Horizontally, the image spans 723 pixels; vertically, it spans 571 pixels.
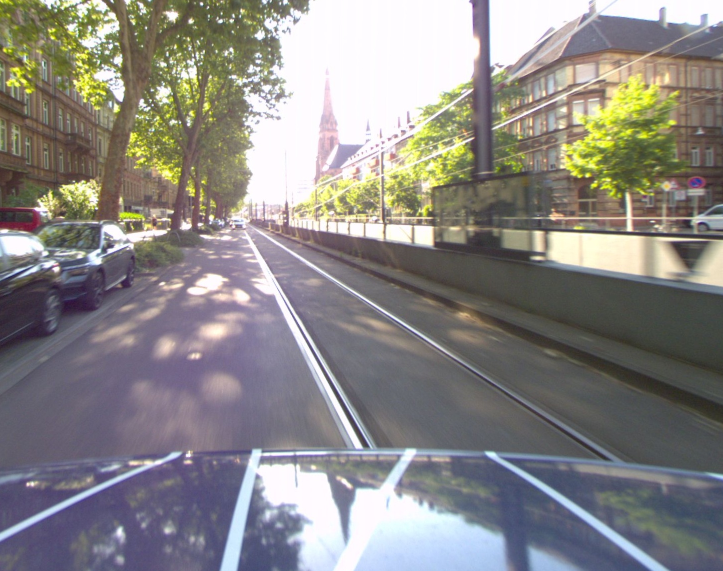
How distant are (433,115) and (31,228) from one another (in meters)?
43.3

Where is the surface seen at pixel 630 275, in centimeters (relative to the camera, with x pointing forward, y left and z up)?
(1592, -771, 46)

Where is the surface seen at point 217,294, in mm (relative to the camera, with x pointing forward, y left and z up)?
(9363, 3083, -223)

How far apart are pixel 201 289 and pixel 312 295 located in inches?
107

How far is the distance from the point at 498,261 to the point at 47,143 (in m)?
38.7

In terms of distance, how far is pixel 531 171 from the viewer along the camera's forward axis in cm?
5171

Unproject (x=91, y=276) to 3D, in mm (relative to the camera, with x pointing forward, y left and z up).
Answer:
(6709, 4406, 100)

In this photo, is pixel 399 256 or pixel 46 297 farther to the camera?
pixel 399 256

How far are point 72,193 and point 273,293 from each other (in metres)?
23.2

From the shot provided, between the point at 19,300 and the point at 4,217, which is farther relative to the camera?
the point at 4,217

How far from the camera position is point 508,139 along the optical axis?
50.2 m

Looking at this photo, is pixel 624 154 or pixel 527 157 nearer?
pixel 624 154

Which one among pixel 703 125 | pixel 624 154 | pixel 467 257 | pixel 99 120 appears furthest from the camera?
pixel 703 125

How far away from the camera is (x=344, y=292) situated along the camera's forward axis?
10397mm

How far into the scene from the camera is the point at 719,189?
171ft

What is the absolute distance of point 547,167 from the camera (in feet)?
162

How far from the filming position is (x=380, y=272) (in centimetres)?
1251

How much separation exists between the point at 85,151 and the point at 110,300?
40.1 m

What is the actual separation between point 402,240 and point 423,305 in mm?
25904

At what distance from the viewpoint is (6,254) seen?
4.56 meters

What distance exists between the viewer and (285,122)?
29016mm

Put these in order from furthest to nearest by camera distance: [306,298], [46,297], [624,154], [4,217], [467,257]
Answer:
[624,154] > [4,217] > [306,298] > [467,257] > [46,297]

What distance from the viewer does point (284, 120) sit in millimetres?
28440
